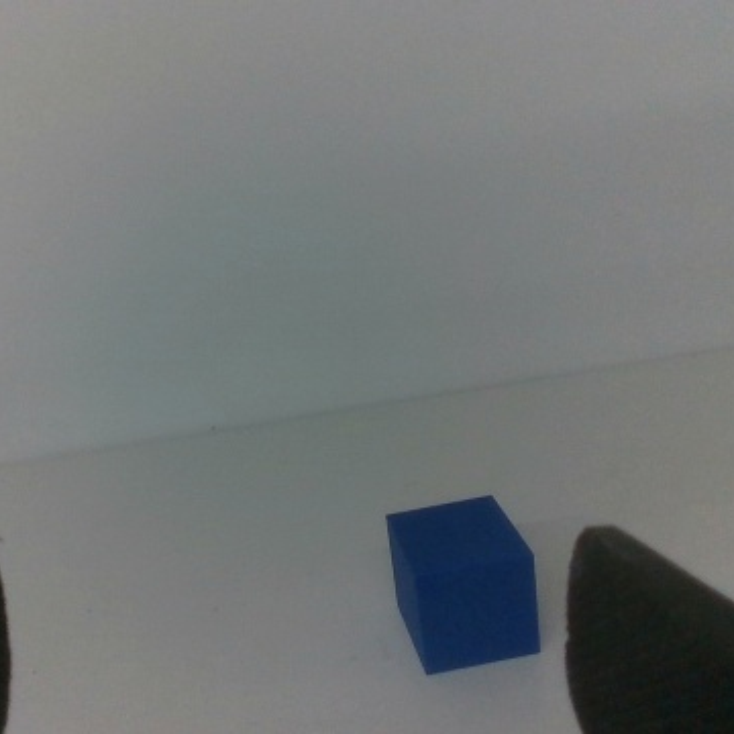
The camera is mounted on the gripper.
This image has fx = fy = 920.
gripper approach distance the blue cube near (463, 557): 23cm
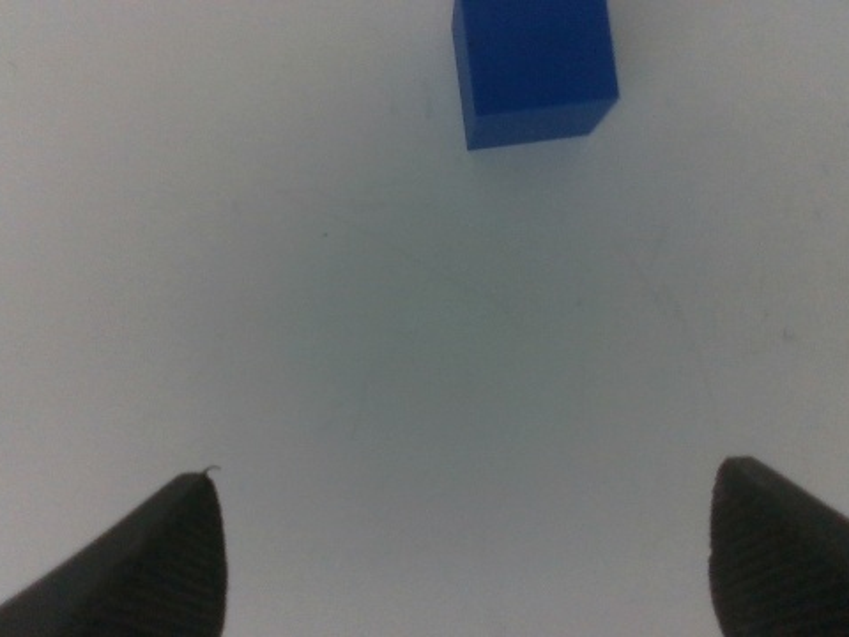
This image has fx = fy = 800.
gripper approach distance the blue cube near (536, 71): 18cm
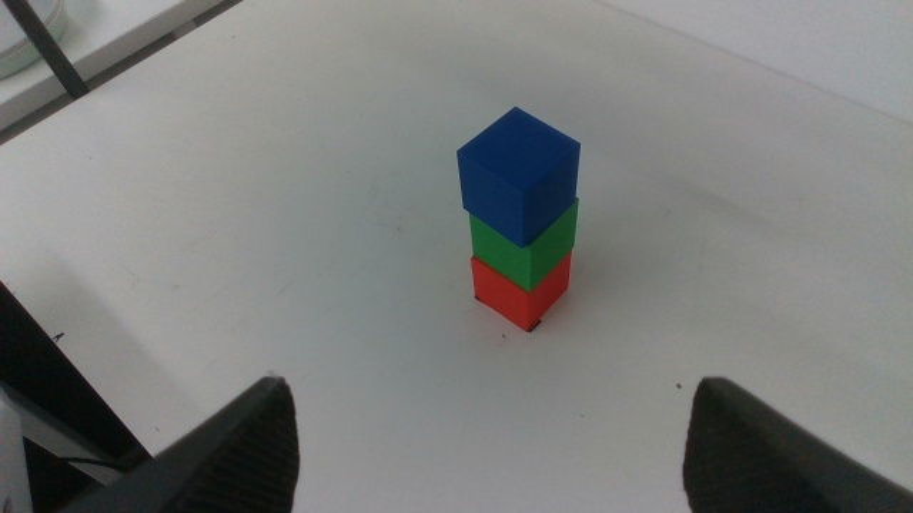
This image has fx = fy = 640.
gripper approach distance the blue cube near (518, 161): 25cm
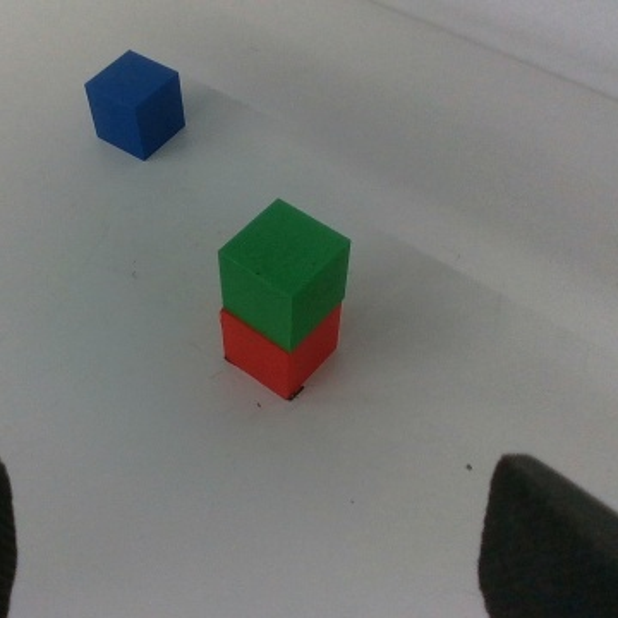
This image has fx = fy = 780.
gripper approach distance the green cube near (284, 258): 28cm
